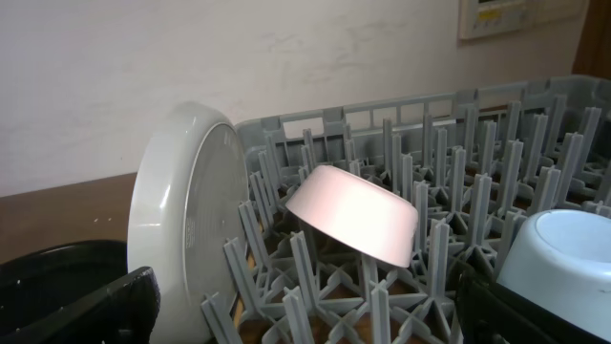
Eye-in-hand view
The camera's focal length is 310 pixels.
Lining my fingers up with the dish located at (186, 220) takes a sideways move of 7.6 cm left.
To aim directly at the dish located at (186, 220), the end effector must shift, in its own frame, down.
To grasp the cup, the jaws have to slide right.
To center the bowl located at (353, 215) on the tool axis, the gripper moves 3.8 cm right and 5.8 cm down.
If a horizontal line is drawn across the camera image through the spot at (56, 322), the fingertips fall above it.
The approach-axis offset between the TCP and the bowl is 13.0 cm.
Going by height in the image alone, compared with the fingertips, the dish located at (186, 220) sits higher.
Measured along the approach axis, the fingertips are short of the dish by 9.8 cm.
